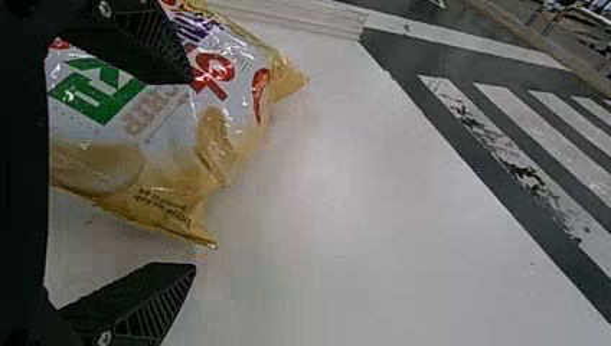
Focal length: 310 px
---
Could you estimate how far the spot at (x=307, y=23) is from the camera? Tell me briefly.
I'd estimate 20.2 inches.

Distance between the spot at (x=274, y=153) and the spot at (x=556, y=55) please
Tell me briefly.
About 263.1 inches apart.

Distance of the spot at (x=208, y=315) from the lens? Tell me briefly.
Close to 7.1 inches.

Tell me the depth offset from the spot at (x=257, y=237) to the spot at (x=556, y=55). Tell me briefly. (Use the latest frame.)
The spot at (x=556, y=55) is 194.7 inches farther back.

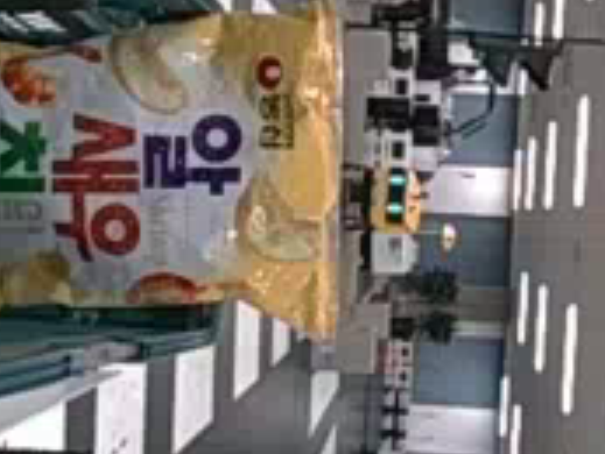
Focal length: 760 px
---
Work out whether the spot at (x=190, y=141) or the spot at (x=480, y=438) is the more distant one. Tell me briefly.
That's the spot at (x=480, y=438).

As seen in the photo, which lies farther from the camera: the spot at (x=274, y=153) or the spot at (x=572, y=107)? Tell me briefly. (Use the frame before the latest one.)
the spot at (x=572, y=107)

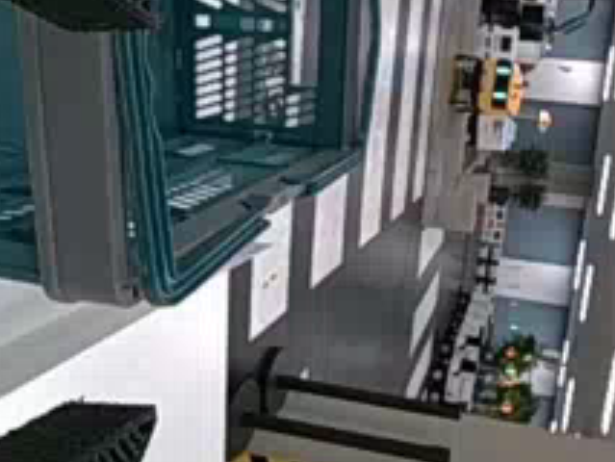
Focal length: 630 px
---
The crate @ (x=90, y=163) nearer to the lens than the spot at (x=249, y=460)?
yes

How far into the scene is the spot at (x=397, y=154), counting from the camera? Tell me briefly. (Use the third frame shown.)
The spot at (x=397, y=154) sits about 193.1 inches away.

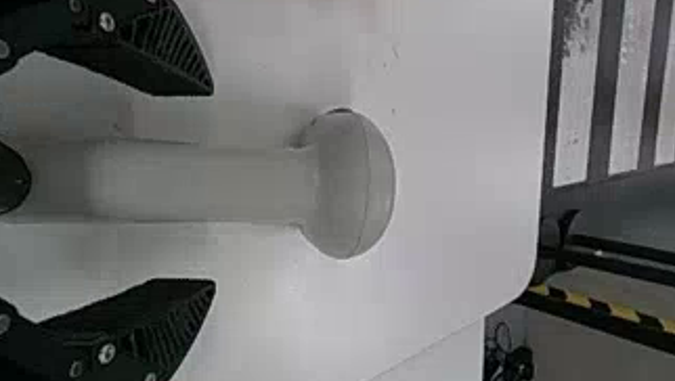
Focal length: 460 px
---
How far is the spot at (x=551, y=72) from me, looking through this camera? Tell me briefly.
Depth: 77.9 inches.

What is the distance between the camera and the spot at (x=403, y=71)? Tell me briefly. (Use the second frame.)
Roughly 356.9 inches.

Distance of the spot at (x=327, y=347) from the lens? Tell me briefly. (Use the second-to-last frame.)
It's roughly 151.4 inches from the lens.

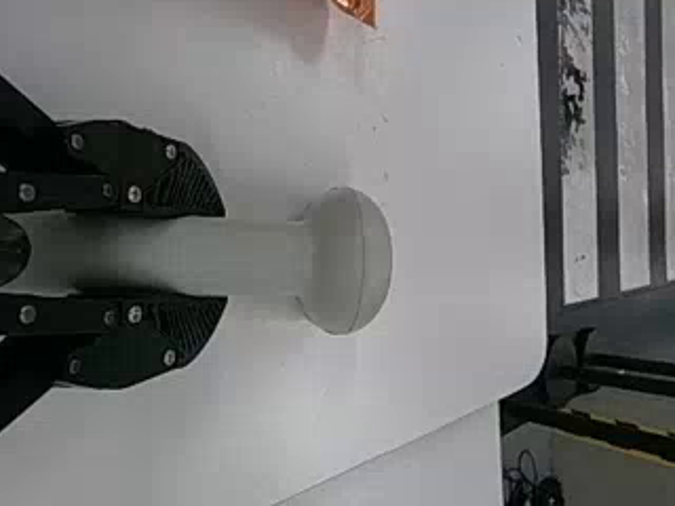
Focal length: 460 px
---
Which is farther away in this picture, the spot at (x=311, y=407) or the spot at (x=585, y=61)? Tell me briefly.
The spot at (x=585, y=61) sits farther back.

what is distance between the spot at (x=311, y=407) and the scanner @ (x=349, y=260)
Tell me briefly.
Around 4.0 inches, point to point.

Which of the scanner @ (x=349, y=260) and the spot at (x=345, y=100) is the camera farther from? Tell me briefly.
Farther: the spot at (x=345, y=100)

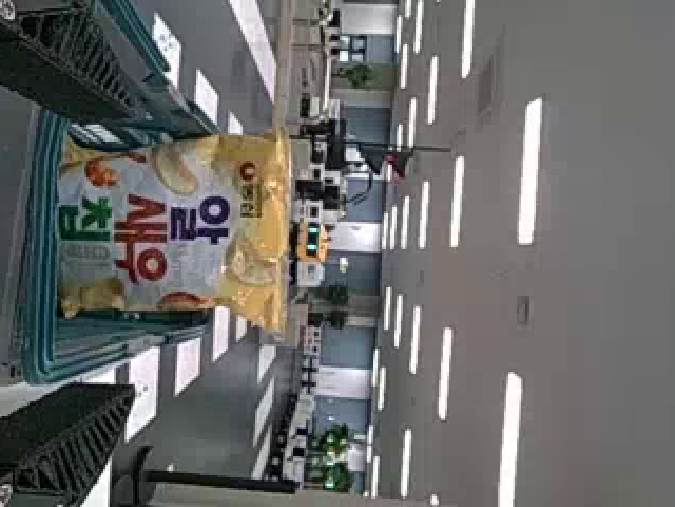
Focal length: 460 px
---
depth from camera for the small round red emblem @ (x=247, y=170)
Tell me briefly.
It's roughly 15.8 inches from the lens.

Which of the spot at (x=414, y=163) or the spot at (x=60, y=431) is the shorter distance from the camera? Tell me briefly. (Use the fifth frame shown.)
Pretty sure it's the spot at (x=60, y=431).

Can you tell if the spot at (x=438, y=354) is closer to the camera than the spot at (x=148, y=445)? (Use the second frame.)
no

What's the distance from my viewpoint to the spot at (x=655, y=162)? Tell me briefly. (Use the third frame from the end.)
It's about 124.8 inches away.

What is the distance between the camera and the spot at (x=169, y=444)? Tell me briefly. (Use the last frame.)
I'd estimate 118.1 inches.

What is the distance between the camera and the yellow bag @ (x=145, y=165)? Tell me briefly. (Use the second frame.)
Maybe 16.2 inches.

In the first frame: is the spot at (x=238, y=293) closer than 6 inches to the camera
no

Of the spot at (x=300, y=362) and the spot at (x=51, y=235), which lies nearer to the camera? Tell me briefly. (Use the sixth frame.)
I'd say the spot at (x=51, y=235).

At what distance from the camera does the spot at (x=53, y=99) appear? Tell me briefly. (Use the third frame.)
About 8.4 inches.

